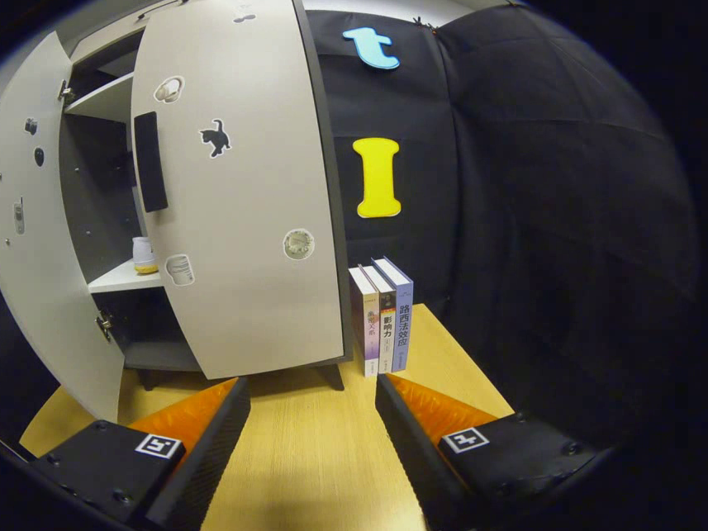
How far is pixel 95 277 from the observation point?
0.34m

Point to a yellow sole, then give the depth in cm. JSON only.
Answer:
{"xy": [146, 270], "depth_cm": 35.3}

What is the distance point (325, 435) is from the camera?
1.247ft

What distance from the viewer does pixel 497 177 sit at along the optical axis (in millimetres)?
741

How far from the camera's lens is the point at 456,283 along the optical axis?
1.03 meters

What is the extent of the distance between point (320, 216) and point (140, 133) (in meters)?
0.27

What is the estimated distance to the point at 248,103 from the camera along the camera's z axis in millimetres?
260

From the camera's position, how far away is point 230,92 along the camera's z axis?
0.24 meters

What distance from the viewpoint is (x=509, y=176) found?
0.69 meters

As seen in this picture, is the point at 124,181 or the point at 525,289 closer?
the point at 124,181

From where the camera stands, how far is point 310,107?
0.971 feet

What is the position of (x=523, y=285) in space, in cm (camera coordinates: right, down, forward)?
(55.3, 7.1, 71.8)

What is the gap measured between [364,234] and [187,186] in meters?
0.63

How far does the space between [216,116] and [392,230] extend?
2.309 feet

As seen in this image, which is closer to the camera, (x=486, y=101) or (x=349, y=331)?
(x=349, y=331)

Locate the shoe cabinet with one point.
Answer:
(106,49)

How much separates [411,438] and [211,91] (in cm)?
41.9

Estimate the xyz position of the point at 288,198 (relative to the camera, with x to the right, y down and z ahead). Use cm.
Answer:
(-8.3, -10.0, 32.8)

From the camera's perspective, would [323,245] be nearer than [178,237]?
No

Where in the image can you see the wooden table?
(314,489)
